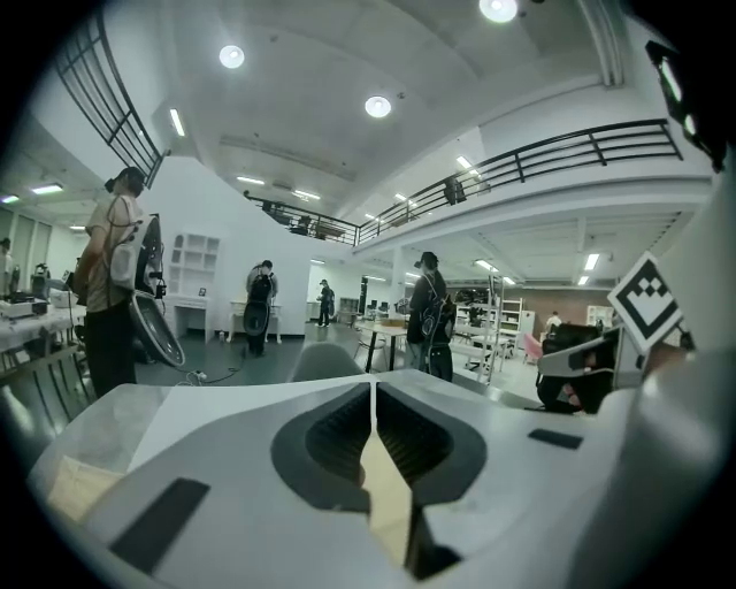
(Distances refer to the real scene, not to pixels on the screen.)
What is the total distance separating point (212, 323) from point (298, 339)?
1.801 metres

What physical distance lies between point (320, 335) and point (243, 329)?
188.7cm

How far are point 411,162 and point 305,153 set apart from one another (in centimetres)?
381.6

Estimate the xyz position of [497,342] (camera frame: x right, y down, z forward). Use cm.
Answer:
(217.3, 82.6, 256.4)

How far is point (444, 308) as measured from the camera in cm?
147.1

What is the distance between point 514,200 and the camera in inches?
73.11

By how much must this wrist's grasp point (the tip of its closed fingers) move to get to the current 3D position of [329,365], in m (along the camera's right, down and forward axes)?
(-0.231, 0.323, 0.760)

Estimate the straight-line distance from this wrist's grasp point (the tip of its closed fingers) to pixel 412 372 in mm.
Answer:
764

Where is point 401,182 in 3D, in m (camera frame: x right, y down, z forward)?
(1.125, -4.168, 5.737)

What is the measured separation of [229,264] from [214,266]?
300 mm

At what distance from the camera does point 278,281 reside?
3.521 metres

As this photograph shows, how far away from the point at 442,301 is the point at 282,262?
3.410 m

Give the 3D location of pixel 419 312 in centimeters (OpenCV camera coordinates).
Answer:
(43.8, 16.4, 155.8)

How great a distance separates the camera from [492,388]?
2.053 metres

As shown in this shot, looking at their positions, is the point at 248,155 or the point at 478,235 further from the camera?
the point at 248,155

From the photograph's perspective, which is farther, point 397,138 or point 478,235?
point 397,138

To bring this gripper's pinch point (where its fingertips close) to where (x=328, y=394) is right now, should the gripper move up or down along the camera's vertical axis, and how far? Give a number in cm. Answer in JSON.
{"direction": "down", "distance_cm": 28.3}

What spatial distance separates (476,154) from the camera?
389.3 cm

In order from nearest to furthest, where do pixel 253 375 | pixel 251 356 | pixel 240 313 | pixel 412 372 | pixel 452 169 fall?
pixel 412 372, pixel 253 375, pixel 251 356, pixel 240 313, pixel 452 169

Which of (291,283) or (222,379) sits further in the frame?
(291,283)

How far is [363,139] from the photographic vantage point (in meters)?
4.278

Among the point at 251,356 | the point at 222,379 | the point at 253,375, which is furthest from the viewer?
the point at 251,356

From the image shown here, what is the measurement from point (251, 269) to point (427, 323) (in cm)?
349.8

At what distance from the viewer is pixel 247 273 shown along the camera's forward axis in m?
3.111

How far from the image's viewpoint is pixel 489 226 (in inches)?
90.15

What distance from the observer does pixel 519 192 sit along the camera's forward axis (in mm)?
1738

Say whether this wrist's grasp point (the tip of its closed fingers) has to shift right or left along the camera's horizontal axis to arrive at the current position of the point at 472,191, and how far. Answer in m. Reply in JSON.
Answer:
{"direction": "right", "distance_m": 2.012}
